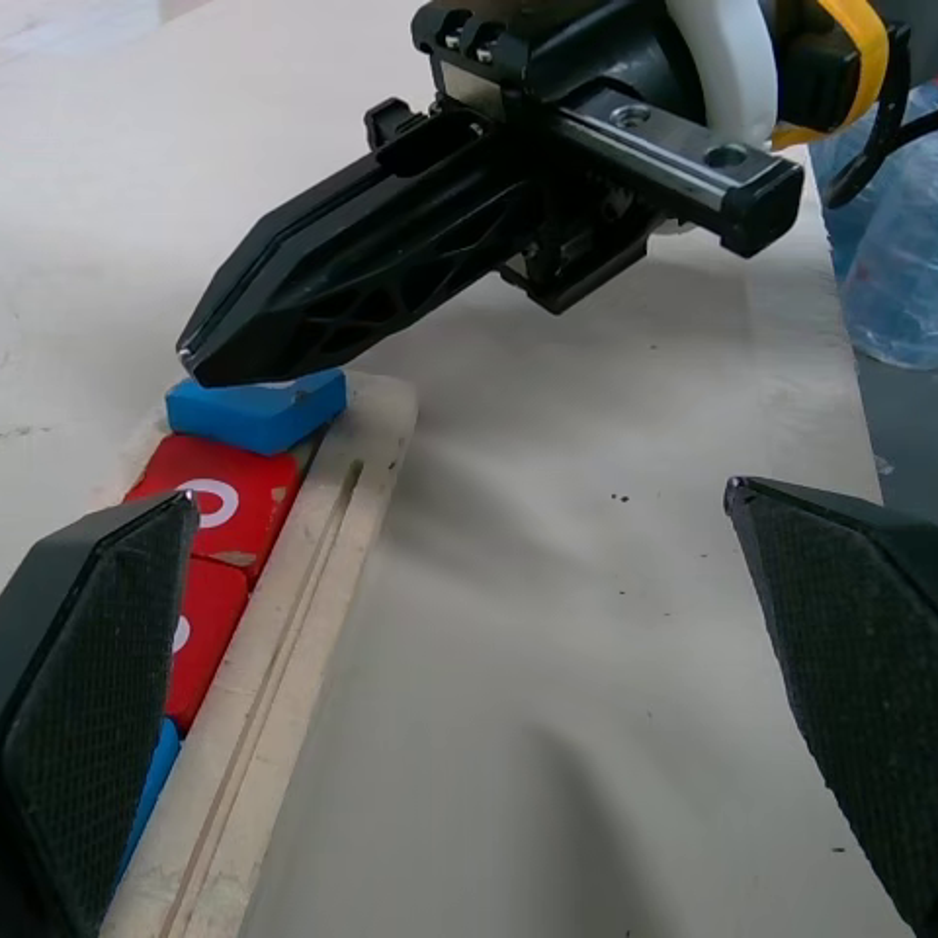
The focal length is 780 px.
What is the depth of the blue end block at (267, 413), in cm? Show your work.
Physical span ≈ 4.0 cm
Edge pixels: (169, 421), (344, 408)
Span in pixels = √((344 - 169)² + (421 - 408)²) = 175 px
Depth = focal length × physical span / span in pixels = 780 × 4.0 / 175 = 17.8 cm
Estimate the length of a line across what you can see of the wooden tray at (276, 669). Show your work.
Physical span ≈ 1.8 cm
Edge pixels: (229, 648), (322, 690)
Span in pixels = √((322 - 229)² + (690 - 648)²) = 102 px
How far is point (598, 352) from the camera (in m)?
0.227
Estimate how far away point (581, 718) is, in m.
0.142
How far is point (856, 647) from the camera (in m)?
0.075
